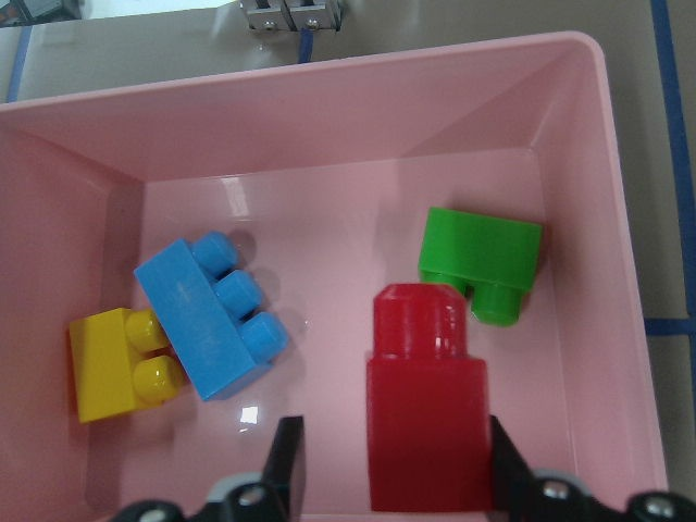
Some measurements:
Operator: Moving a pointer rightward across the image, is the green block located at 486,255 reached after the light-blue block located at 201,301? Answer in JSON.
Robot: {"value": "yes"}
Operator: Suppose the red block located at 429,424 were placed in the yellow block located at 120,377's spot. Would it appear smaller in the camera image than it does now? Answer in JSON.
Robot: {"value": "yes"}
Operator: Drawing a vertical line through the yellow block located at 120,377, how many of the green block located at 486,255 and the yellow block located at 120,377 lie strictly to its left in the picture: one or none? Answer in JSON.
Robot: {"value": "none"}
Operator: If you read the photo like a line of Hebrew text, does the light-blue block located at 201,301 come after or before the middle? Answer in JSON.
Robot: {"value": "after"}
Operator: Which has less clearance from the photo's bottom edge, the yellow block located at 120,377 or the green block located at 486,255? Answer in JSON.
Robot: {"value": "the yellow block"}
